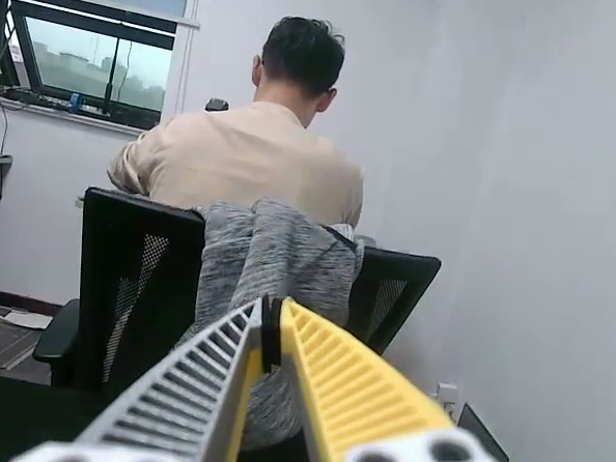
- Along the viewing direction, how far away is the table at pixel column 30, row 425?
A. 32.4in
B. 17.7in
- B
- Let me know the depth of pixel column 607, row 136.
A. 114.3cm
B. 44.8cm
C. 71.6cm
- A
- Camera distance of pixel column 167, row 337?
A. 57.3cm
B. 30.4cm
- A
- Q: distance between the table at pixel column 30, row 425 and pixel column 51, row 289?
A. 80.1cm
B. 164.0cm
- B
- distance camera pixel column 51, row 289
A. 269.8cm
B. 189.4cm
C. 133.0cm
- B
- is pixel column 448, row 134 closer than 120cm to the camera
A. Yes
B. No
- B
